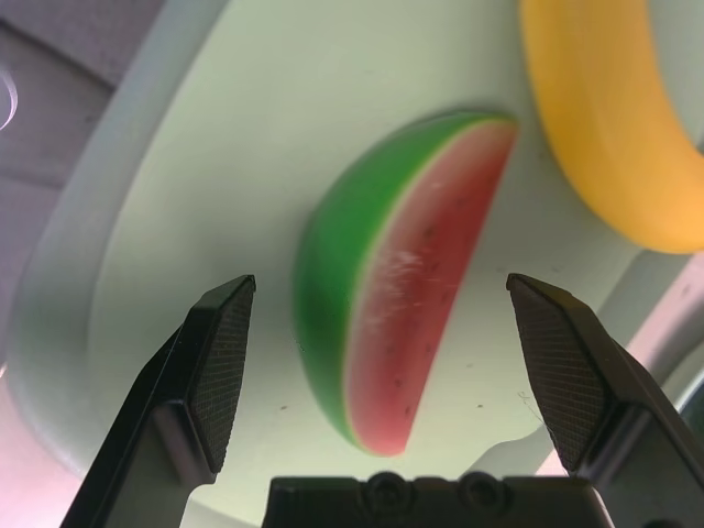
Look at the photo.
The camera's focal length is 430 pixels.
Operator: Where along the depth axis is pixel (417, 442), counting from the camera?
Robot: 191 mm
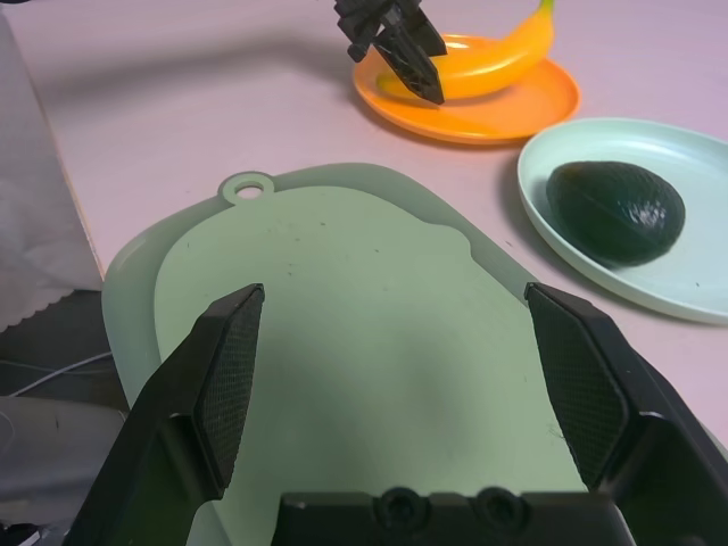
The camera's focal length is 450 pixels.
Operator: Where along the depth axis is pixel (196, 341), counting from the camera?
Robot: 95 mm
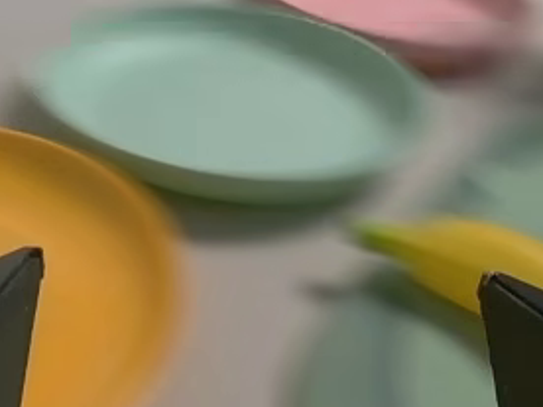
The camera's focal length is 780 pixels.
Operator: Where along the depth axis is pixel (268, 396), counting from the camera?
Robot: 263 mm
